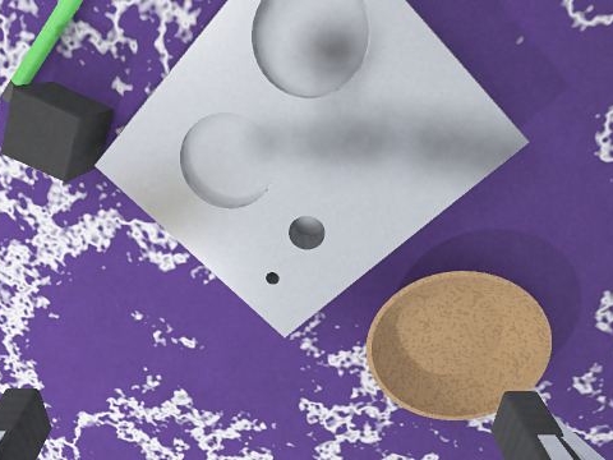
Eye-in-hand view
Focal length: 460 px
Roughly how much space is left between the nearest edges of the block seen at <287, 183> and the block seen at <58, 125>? 7 millimetres
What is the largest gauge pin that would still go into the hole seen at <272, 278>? 8 millimetres
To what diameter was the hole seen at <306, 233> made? 19 millimetres
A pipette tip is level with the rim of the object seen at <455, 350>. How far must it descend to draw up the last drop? 18 millimetres
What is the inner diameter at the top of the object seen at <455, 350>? 93 millimetres
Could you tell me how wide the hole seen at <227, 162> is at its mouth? 49 millimetres
